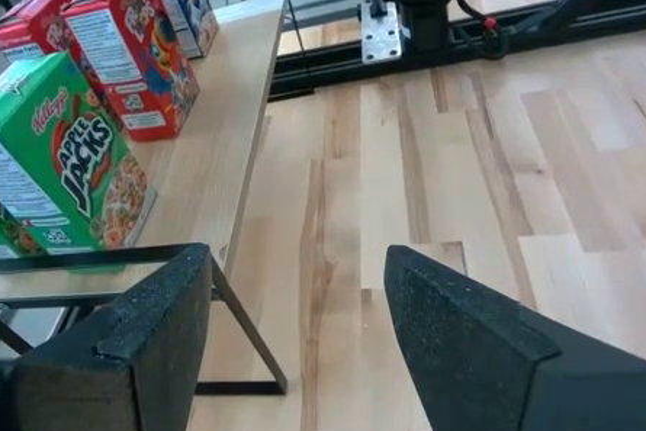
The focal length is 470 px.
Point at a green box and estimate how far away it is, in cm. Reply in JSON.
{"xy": [35, 137], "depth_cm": 24.4}
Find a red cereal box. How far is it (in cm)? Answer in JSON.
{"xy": [31, 34], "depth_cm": 34.4}
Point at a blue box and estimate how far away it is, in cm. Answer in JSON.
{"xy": [186, 3], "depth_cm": 46.0}
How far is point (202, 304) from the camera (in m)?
0.092
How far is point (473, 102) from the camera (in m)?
0.532
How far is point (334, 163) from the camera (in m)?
0.529
